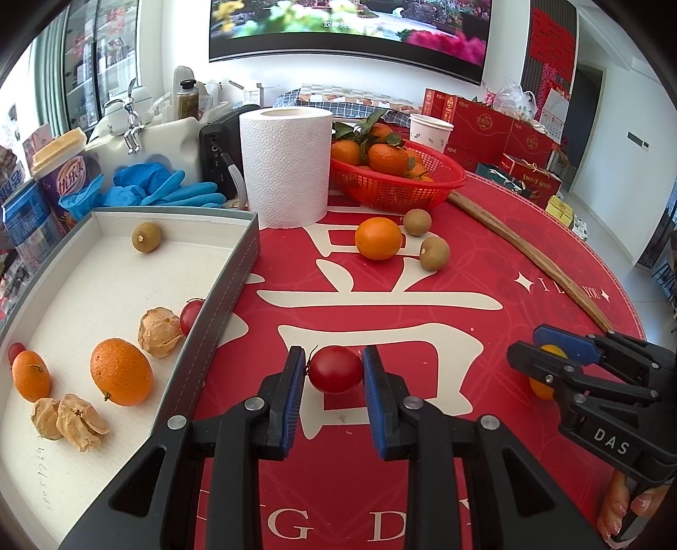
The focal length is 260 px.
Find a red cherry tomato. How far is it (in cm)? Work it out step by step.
Position in the image: (335, 368)
Opposite edges: (334, 345), (336, 395)
Size in the image = √((336 - 334)² + (395 - 345)²) = 50 px
True size ≈ 2.2 cm
Depth = focal length × true size / size in the image = 260 × 2.2 / 50 = 11.4 cm
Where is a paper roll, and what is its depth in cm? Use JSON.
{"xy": [286, 165], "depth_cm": 18.2}
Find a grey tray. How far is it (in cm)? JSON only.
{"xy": [220, 292], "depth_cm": 13.3}
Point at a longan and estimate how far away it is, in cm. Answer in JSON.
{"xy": [146, 237], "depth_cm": 17.2}
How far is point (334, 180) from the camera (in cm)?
25.2
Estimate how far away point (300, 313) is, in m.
0.163
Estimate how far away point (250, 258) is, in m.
0.173
